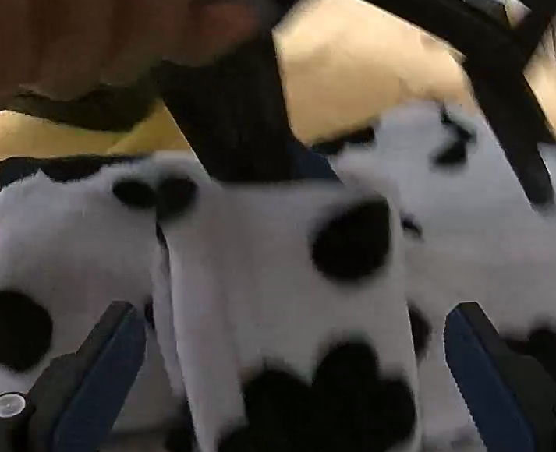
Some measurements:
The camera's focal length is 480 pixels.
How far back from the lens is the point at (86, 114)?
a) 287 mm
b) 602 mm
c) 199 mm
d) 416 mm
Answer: a)
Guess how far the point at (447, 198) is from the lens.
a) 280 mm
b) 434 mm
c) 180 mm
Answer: a)
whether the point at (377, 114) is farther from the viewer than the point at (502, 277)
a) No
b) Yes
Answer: b)
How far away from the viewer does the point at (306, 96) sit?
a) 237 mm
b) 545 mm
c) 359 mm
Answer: c)
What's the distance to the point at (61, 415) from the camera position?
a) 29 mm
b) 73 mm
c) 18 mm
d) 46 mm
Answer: b)
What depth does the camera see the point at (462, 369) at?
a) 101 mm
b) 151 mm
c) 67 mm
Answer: a)
